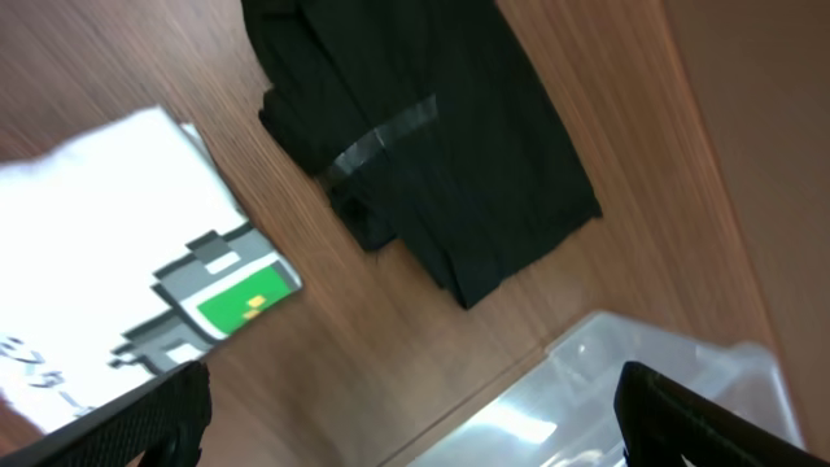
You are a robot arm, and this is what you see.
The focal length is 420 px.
- Q: lateral offset of the black garment @ <471, 188> from the end effector's fingertips. [mm] No need to be exact. Return JSON. Use signs: + is right.
- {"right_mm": 38}
- How far in front of the end effector tip, along its axis, is the black garment @ <471, 188>, in mm? No need to be exact. Return JSON.
- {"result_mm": 200}
